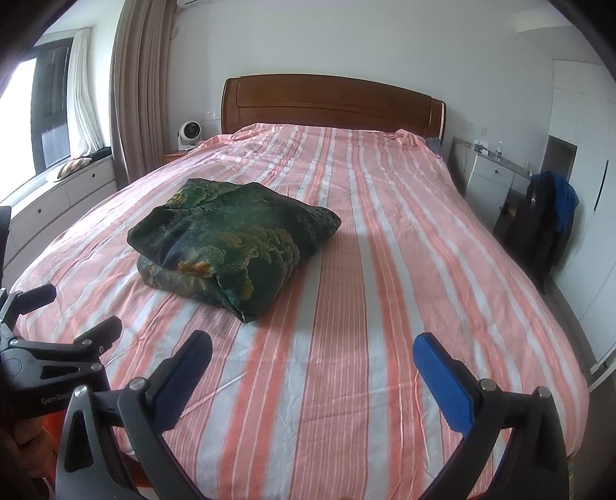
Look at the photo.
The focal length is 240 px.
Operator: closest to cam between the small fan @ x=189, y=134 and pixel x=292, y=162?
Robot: pixel x=292, y=162
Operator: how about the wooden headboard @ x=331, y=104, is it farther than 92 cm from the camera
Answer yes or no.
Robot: Yes.
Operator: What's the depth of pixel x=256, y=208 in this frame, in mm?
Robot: 386
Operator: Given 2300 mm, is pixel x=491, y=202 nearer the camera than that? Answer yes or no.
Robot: Yes.
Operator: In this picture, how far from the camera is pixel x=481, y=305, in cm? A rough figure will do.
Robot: 41
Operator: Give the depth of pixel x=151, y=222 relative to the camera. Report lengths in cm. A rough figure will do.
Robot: 32
